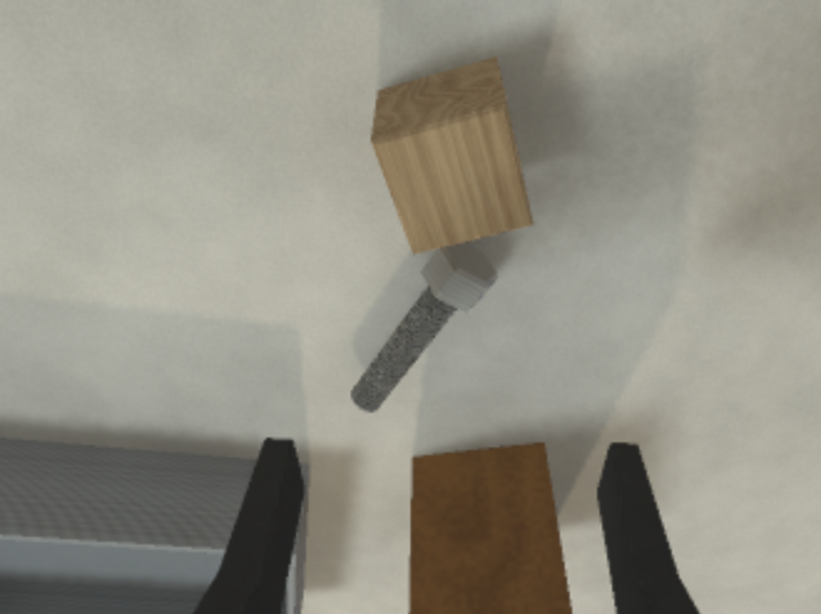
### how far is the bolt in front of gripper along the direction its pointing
Approximately 5.0 cm.

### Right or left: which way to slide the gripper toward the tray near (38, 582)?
Left.

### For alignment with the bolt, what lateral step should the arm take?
Left by 0.2 cm.

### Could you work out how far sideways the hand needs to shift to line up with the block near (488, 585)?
Right by 0.9 cm.

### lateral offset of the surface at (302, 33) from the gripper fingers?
Left by 3.1 cm.

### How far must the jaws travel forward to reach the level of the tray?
Approximately 5.0 cm.

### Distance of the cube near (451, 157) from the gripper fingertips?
Approximately 6.1 cm.

